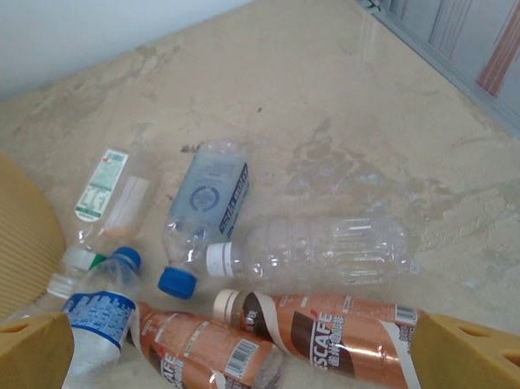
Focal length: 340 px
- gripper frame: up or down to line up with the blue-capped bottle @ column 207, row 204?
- In gripper coordinates, the vertical direction toward the blue-capped bottle @ column 207, row 204 is down.
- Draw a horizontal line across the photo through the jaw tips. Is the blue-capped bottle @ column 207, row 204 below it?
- No.
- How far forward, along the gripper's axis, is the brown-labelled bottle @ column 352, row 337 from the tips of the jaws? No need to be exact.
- 10 centimetres from the fingertips.
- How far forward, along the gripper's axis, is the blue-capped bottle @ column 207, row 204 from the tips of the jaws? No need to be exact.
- 21 centimetres from the fingertips.
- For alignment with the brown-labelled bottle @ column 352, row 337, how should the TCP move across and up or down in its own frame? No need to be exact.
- It's 8 centimetres right and 11 centimetres down in the gripper's frame.
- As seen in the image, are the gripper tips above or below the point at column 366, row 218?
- The gripper tips appear below the point at column 366, row 218 in the image.
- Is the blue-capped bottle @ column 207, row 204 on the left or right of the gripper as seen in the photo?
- My answer: left.
